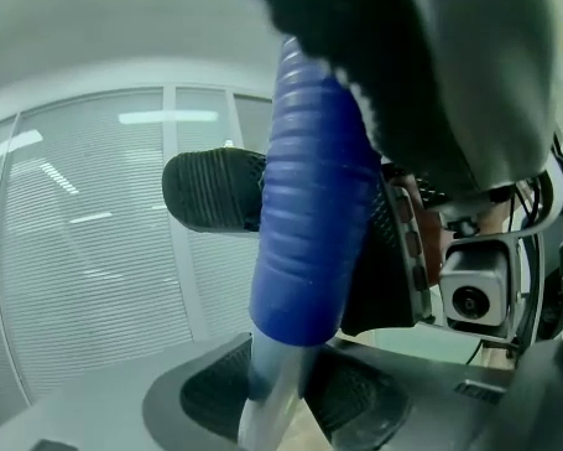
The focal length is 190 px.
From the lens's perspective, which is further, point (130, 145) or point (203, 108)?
point (203, 108)

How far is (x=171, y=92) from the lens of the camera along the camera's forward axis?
1.084 m

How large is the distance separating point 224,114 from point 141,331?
4.842 ft

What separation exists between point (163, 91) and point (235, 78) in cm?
60.8

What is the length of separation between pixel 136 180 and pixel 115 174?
13.9cm

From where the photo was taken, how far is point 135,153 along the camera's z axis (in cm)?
91.0

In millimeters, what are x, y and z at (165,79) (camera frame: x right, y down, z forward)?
(-846, -1118, 1077)

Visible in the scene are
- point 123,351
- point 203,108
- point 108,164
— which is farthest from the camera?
point 203,108

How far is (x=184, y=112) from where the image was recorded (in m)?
1.103

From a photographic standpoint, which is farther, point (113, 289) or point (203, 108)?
point (203, 108)

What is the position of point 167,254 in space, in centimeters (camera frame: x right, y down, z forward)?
(-59.9, 14.7, 87.7)

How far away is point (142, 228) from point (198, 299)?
485 mm

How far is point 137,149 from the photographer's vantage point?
3.017 feet

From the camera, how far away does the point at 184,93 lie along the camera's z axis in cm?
113.2

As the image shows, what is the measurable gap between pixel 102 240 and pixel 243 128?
115.8 centimetres

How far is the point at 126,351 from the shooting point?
2.130 ft

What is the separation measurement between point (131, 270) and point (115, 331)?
13.08 inches

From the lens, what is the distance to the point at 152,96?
3.370 feet

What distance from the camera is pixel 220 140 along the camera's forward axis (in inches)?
46.31

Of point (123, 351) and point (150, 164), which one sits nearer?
point (123, 351)

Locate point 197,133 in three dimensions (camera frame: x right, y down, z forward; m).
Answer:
(-0.545, -0.620, 1.112)

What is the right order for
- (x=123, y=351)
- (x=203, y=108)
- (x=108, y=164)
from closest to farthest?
(x=123, y=351) < (x=108, y=164) < (x=203, y=108)

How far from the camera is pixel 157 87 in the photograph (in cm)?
104.2
